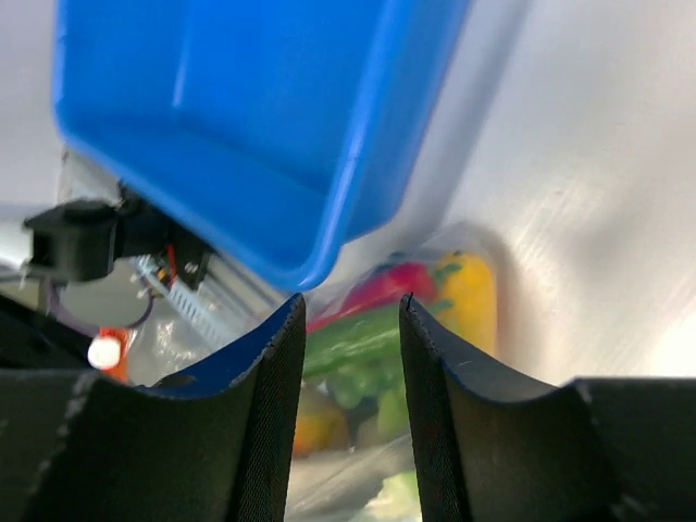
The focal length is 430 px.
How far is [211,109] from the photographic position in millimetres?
500

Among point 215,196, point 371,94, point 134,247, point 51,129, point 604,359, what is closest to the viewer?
point 371,94

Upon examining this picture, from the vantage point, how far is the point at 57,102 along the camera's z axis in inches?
17.65

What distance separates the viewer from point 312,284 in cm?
28.2

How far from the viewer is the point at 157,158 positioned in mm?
434

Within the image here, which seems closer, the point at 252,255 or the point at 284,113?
the point at 252,255

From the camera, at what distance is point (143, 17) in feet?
1.493

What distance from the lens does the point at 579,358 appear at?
1.002 feet

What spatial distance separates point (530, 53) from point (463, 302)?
0.625 feet

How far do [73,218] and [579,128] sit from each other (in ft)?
1.685

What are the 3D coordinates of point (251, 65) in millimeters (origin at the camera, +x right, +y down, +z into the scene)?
(-107, -211, 456)

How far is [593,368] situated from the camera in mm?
301

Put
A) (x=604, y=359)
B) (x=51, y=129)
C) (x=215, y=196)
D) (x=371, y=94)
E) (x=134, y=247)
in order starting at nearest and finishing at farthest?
(x=371, y=94), (x=604, y=359), (x=215, y=196), (x=134, y=247), (x=51, y=129)

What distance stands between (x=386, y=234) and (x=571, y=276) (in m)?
0.158

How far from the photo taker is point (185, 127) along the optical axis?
53.1 centimetres

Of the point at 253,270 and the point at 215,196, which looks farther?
the point at 215,196

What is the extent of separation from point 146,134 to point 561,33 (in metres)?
0.440

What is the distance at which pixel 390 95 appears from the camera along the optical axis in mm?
249

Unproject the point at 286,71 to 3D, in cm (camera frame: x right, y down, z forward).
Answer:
(-6.5, -19.3, 43.1)

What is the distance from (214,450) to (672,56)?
0.337 metres

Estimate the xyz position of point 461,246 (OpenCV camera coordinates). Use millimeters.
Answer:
(93, -10, 347)

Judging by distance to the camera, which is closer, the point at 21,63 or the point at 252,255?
the point at 252,255

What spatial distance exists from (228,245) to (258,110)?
20.5cm
